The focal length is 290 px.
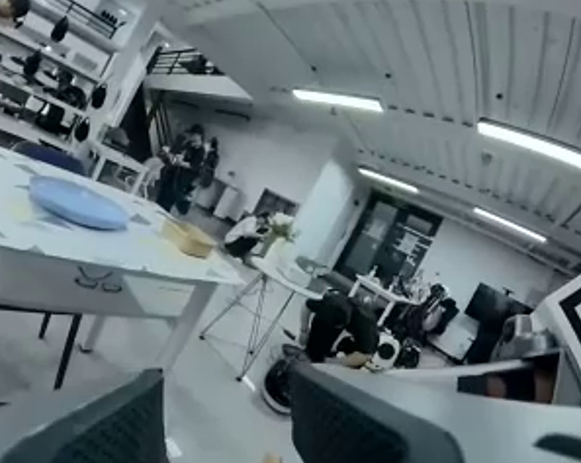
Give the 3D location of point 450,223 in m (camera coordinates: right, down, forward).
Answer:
(3.091, -0.133, 5.585)

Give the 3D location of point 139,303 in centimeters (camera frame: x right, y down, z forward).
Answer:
(-41.9, 21.3, 75.3)

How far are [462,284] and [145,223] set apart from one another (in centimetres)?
615.2

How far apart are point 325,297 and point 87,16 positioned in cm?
865.2

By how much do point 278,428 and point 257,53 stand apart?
424.7 cm

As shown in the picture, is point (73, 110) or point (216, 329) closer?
point (216, 329)

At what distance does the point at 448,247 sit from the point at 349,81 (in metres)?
3.778

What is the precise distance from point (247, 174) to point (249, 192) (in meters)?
0.349

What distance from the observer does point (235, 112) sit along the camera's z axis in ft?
18.527

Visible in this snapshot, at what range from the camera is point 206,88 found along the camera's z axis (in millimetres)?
5202

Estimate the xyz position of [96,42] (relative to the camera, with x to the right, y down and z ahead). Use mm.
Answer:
(-2039, -2135, 2433)

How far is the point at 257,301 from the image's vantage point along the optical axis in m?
3.182

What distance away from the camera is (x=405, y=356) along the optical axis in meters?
3.156

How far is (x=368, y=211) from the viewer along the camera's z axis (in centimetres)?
588.6

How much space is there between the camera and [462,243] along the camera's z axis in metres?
5.522

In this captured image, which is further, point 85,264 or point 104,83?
point 104,83

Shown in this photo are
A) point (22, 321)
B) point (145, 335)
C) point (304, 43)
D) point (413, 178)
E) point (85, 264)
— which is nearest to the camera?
point (85, 264)

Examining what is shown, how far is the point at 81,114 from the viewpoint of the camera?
2.444 m

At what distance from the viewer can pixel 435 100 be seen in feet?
9.892

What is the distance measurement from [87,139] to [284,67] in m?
2.807

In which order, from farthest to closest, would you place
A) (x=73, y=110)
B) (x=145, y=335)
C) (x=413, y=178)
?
(x=413, y=178)
(x=73, y=110)
(x=145, y=335)

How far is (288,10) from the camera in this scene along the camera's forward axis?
2556 millimetres

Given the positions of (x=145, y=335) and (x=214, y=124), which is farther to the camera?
(x=214, y=124)
